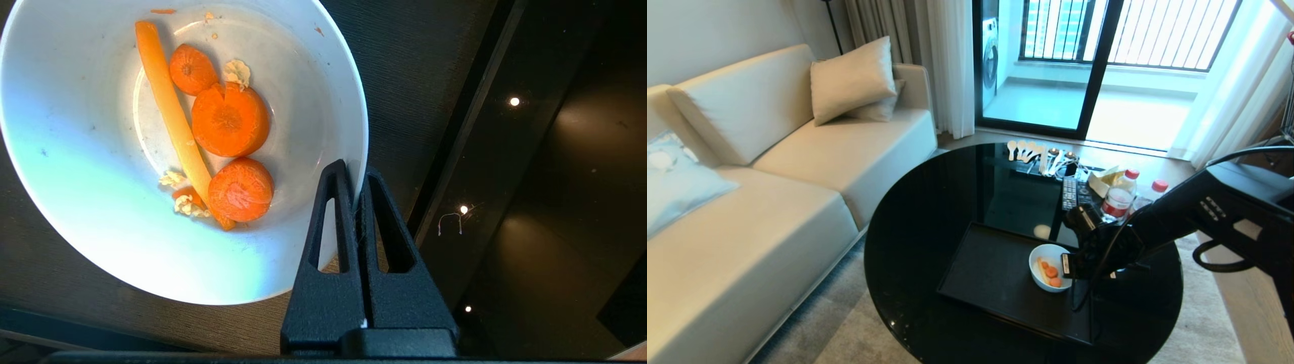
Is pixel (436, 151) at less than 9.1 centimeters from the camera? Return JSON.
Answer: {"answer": false}
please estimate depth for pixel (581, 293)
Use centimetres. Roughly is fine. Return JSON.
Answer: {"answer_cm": 18}
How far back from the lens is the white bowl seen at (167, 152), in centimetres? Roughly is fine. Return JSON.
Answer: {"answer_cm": 15}
